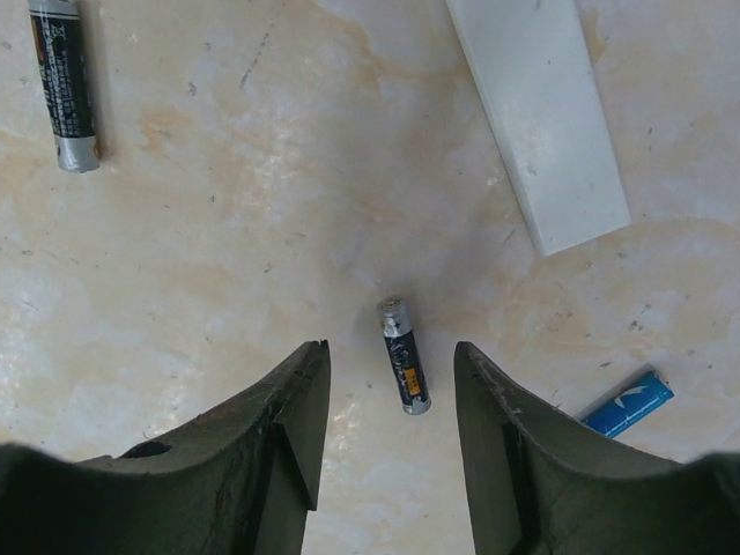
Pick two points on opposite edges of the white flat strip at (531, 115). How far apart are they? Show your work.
Real span ≈ 2.9 cm
Endpoints: (491, 130), (597, 92)
Span in pixels = √((597 - 491)² + (130 - 92)²) = 113 px
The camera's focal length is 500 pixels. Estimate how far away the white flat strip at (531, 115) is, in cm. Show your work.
Distance = focal length × real span / span in pixels = 500 × 2.9 / 113 = 12.8 cm
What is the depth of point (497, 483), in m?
0.08
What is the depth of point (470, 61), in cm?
13.0
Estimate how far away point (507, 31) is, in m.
0.13
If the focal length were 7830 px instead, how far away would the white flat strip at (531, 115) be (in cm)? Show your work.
Distance = focal length × real span / span in pixels = 7830 × 2.9 / 113 = 200.9 cm
